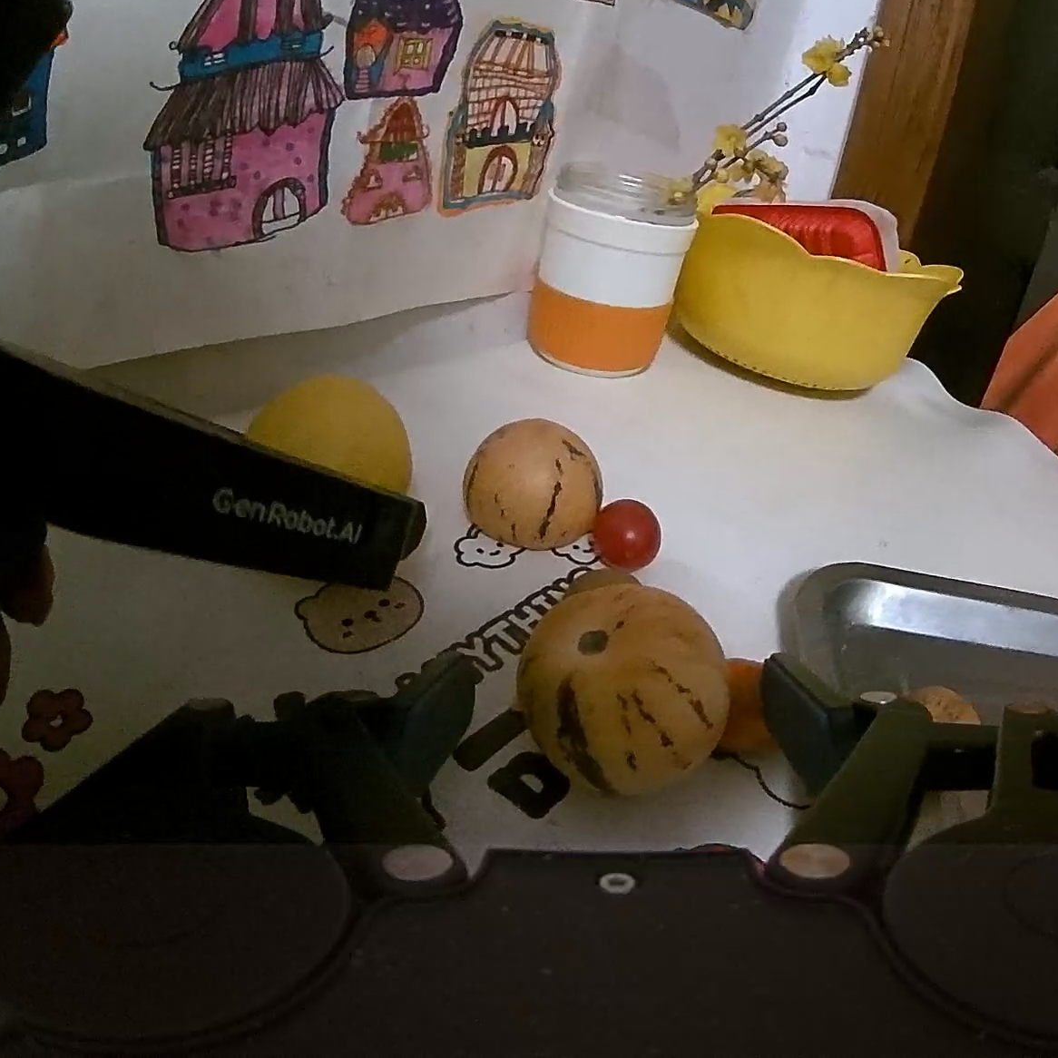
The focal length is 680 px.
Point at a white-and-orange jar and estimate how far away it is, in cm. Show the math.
Pixel: (604, 288)
Opposite edges: (537, 260), (675, 285)
Size in the image = √((675 − 537)² + (285 − 260)²) = 140 px
Actual size ≈ 7.6 cm
Distance = focal length × actual size ÷ size in the image = 680 × 7.6 ÷ 140 = 36.9 cm
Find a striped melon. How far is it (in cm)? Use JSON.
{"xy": [622, 687], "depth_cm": 13.6}
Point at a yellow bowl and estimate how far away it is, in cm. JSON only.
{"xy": [808, 315], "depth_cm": 36.5}
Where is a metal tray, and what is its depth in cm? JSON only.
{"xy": [973, 622], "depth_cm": 23.7}
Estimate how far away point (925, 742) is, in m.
0.079
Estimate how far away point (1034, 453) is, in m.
0.443
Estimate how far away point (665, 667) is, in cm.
13.9
